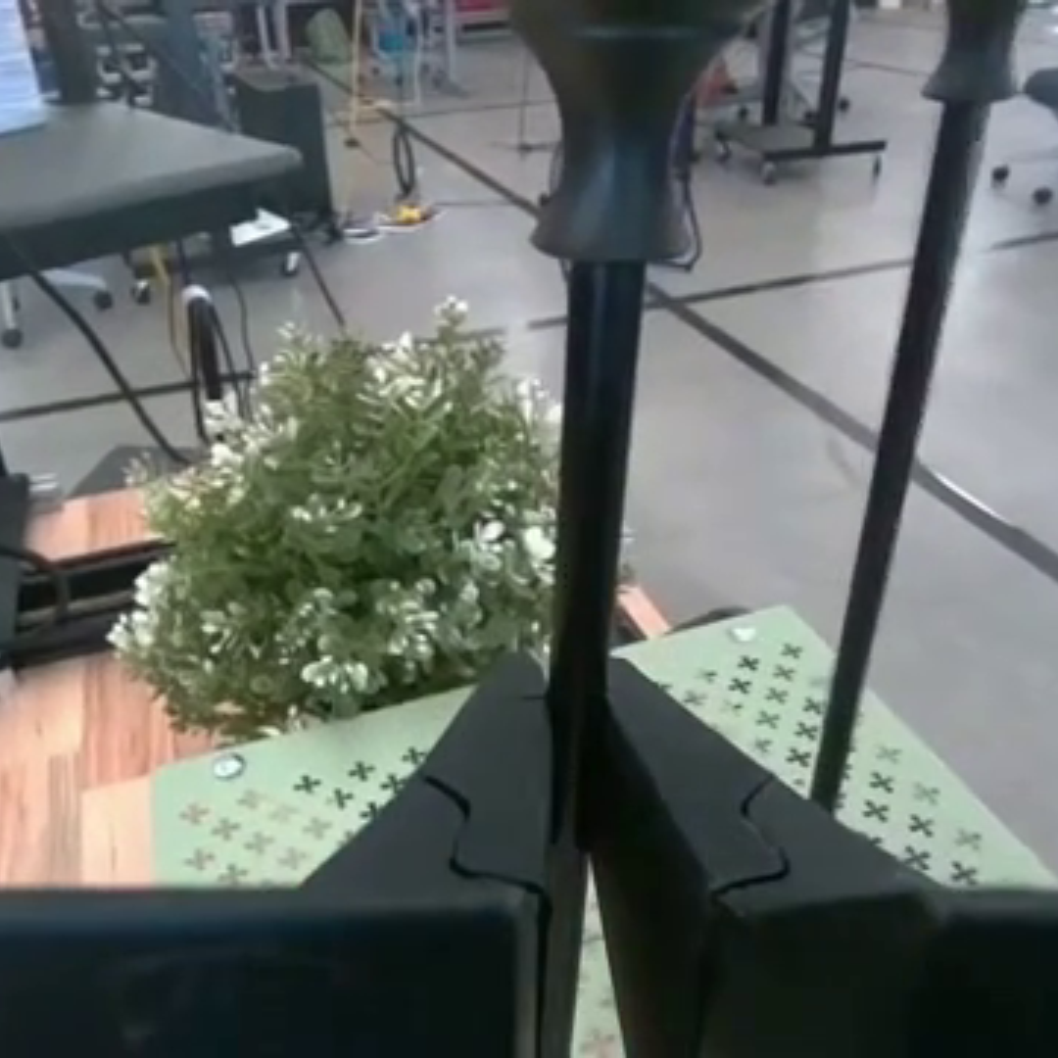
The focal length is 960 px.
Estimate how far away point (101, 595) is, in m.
0.56
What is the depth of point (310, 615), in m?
0.30
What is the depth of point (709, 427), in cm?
246.9
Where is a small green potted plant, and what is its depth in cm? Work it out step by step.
Position in the image: (345, 589)
Opposite edges: (300, 334), (367, 710)
Apparent span = sqrt((367 - 300)^2 + (710 - 334)^2) = 382 px
Physical span: about 13.4 cm
Depth = focal length * physical span / apparent span = 960 * 13.4 / 382 = 33.7 cm
